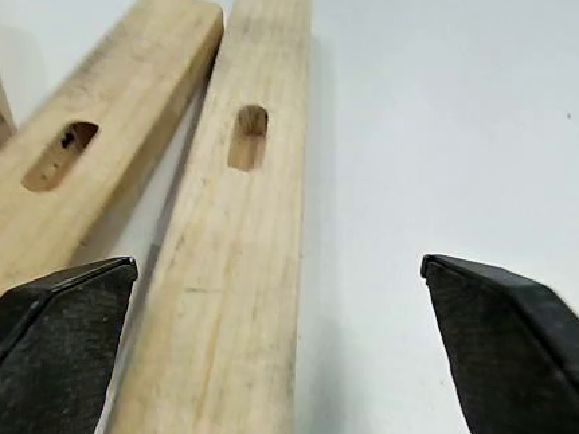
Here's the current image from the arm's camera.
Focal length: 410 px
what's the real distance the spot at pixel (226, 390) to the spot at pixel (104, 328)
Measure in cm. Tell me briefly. 2.9cm or so.
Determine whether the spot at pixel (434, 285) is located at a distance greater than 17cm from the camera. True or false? False
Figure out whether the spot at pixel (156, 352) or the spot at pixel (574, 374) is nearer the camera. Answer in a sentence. The spot at pixel (574, 374) is nearer.
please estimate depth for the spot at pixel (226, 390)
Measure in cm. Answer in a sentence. Its depth is about 8.2cm.
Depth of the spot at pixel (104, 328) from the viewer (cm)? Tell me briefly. 8.5cm, roughly.
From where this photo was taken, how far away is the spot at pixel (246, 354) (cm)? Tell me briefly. 8.7cm, roughly.
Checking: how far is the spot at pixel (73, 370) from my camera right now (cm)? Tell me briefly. Close to 7.1cm.
